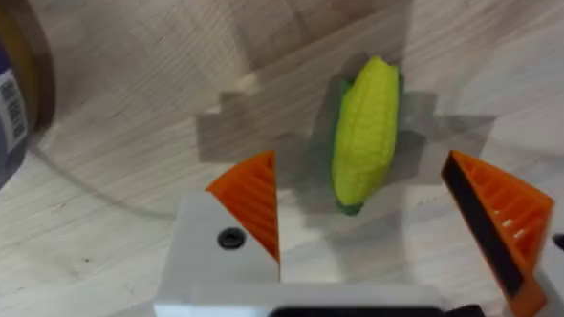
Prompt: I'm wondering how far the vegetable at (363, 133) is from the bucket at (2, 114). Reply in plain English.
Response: The distance of the bucket at (2, 114) from the vegetable at (363, 133) is about 16.3 centimetres.

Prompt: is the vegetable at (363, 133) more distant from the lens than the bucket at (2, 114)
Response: Yes.

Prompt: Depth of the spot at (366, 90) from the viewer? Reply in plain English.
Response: The depth of the spot at (366, 90) is 17.7 centimetres.

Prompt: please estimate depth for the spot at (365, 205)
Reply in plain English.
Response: The spot at (365, 205) lies at roughly 23.7 centimetres from the camera.

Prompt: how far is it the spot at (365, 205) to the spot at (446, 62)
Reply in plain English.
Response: Measured point to point, the spot at (365, 205) and the spot at (446, 62) are 10.1 centimetres apart.

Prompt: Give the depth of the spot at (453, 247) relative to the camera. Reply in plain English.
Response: From the lens, the spot at (453, 247) is about 25.9 centimetres away.

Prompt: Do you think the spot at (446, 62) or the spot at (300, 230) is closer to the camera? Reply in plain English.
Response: Depth-wise, of the spot at (446, 62) and the spot at (300, 230), the nearer is the spot at (446, 62).

